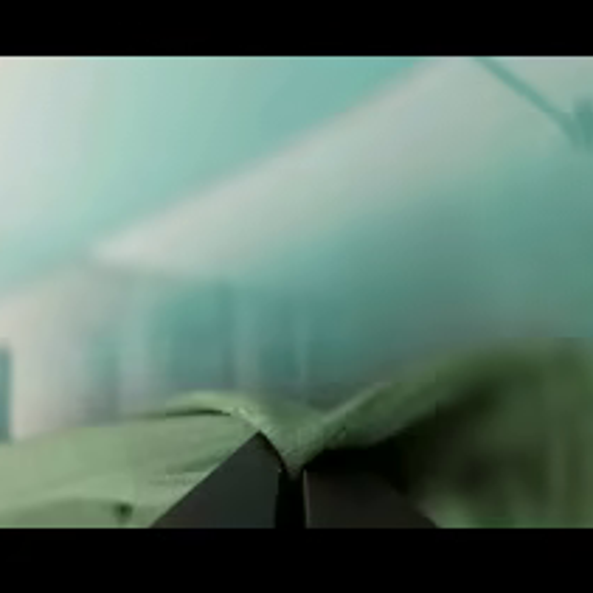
Can you tell how far the spot at (383, 501) is from the camera? Answer in centimeters. Round it.
13

Any idea how far the spot at (240, 501) is from the spot at (304, 484)? Answer in centimeters. Round it.
2

Next, the distance between the spot at (383, 501) and the spot at (254, 448). Answer in centimeters. Round it.
4

Judging by depth only, is the spot at (254, 448) nearer to the viewer than the spot at (307, 504)?
No.

